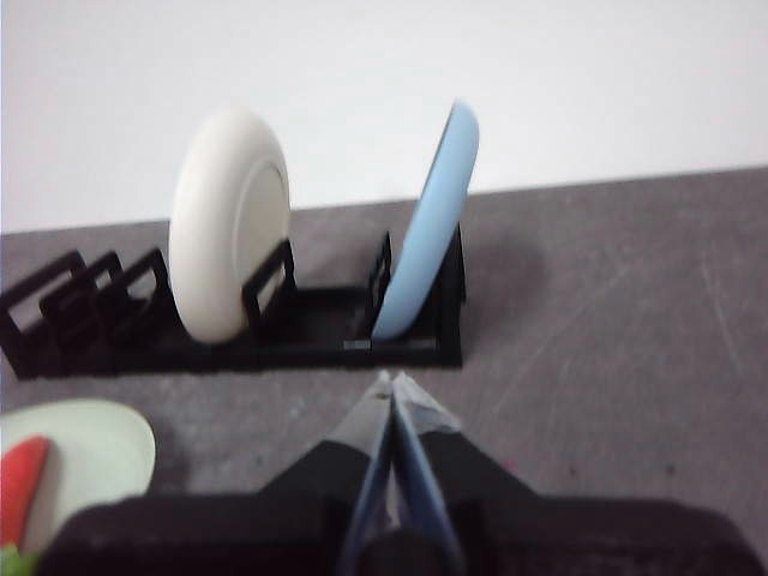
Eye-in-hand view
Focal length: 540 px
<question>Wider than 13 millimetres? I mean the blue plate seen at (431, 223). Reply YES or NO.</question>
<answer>YES.</answer>
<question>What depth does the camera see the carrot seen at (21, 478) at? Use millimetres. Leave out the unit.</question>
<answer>345</answer>
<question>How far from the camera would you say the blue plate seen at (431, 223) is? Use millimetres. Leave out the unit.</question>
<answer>339</answer>
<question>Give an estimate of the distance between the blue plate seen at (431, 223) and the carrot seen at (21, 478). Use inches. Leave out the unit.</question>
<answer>12.1</answer>
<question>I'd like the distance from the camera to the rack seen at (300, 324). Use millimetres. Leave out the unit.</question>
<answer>506</answer>
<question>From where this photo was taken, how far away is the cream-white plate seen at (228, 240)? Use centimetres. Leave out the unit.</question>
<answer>38.8</answer>
